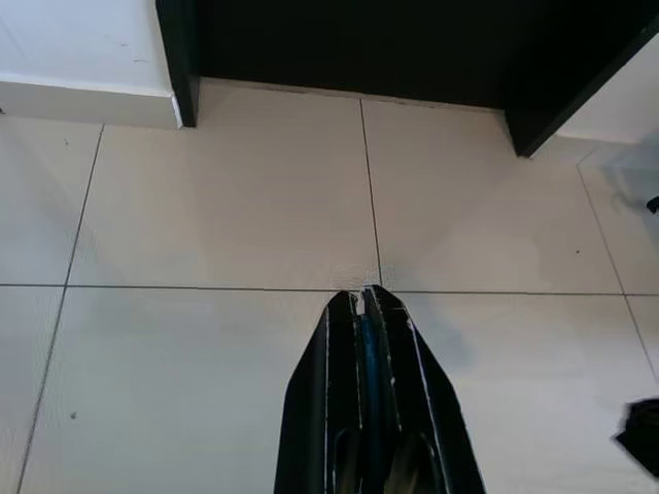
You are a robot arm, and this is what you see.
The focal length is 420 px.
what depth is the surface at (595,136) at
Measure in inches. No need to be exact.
Approximately 40 in.
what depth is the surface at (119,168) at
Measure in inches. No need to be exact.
Approximately 33 in.
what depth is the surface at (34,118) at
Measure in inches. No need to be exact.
Approximately 34 in.
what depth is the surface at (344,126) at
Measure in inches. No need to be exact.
Approximately 39 in.
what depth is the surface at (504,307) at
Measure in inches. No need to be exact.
Approximately 34 in.
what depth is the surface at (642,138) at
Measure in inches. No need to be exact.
Approximately 40 in.
